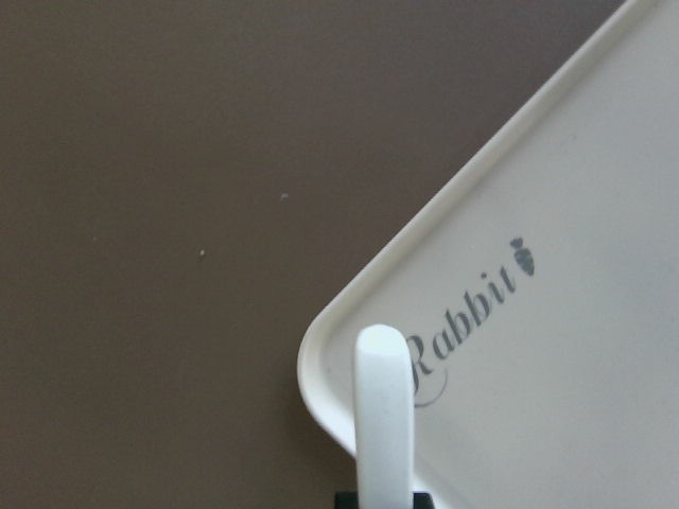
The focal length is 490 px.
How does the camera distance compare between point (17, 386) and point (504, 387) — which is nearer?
point (504, 387)

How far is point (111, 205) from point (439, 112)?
155 millimetres

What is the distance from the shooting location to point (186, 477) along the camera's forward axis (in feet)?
0.755

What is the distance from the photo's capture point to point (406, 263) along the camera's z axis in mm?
213

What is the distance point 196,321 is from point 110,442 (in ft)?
0.240

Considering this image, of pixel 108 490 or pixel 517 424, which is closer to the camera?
pixel 517 424

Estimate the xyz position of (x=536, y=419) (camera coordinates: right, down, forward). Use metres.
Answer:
(0.084, 0.071, 0.210)

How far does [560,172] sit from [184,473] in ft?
0.711

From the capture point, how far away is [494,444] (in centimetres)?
21.2

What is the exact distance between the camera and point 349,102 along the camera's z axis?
0.215 meters

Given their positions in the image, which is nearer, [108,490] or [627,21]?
[627,21]

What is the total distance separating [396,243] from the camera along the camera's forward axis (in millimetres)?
206

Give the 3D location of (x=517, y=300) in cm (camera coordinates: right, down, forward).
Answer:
(7.5, 2.0, 20.9)

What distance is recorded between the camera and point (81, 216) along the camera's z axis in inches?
9.08

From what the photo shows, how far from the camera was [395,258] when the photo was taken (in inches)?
8.25

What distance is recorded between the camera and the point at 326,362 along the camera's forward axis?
0.217 metres

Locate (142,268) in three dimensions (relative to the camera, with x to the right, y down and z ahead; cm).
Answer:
(-9.2, 0.7, 22.8)

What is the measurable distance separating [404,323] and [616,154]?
0.113m

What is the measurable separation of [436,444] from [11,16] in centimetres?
27.9

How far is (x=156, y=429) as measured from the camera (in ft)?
0.757
